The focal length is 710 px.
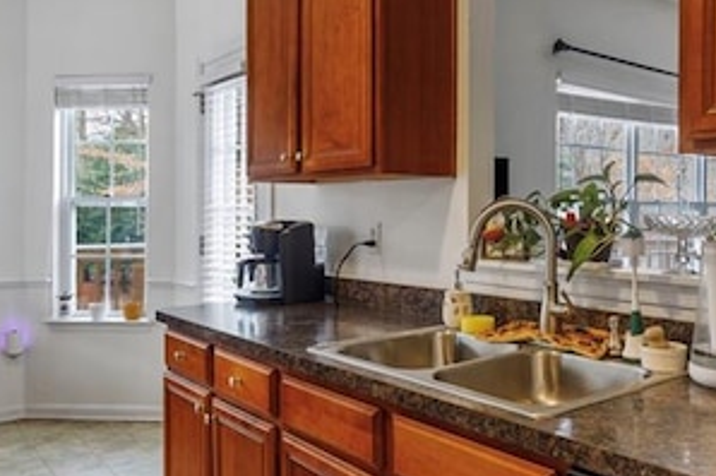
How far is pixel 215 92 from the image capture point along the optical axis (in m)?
4.28

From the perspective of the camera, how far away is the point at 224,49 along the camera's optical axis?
4061mm

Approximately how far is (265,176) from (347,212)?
37 cm

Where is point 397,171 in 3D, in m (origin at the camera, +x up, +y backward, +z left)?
(0.22, -2.31, -0.14)

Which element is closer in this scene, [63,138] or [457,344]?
[457,344]

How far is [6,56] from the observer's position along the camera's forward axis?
15.3 feet

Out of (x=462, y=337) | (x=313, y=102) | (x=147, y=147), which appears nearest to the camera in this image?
(x=462, y=337)

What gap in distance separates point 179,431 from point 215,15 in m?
2.47

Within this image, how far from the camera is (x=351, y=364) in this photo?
1.75 meters

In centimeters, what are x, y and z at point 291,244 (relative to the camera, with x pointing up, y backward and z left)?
(-2, -291, 25)

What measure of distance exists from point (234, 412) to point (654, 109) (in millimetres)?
3308

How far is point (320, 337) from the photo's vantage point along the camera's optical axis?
2148 millimetres

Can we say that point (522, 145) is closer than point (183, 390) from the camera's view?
No

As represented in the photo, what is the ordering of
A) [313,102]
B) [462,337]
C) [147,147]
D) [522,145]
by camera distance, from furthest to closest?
[147,147] > [522,145] > [313,102] > [462,337]

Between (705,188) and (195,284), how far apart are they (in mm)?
3157

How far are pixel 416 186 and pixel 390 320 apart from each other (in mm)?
513

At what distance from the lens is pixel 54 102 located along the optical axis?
4720mm

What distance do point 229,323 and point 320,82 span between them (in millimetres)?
874

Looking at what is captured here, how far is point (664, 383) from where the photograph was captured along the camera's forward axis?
145cm

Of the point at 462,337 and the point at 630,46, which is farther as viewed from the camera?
the point at 630,46

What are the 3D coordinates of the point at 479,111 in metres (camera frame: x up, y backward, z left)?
(0.43, -2.38, -0.42)

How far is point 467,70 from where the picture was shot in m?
2.35

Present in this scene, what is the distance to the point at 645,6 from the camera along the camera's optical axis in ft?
13.7
